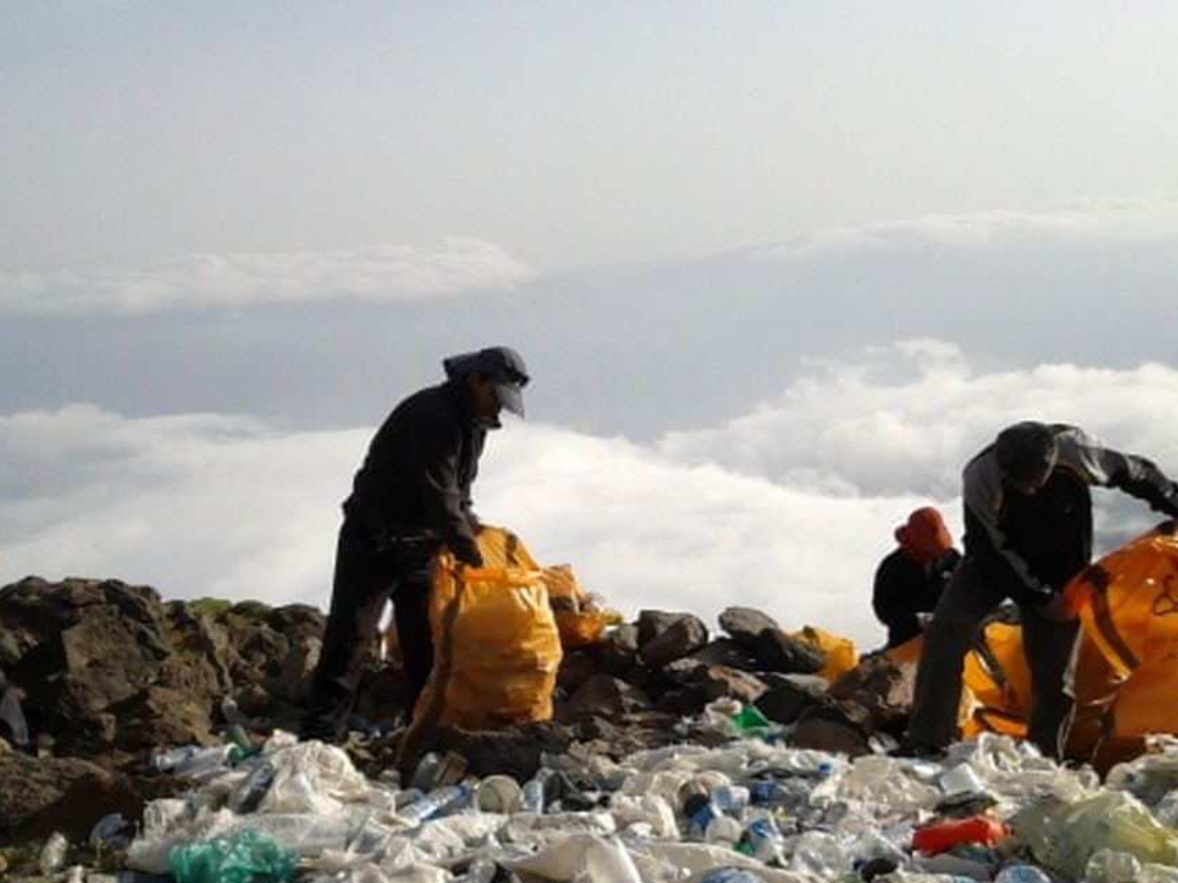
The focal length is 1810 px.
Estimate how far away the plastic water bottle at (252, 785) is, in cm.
685.5
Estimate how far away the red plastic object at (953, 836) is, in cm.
600.4
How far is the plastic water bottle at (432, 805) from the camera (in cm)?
681.6
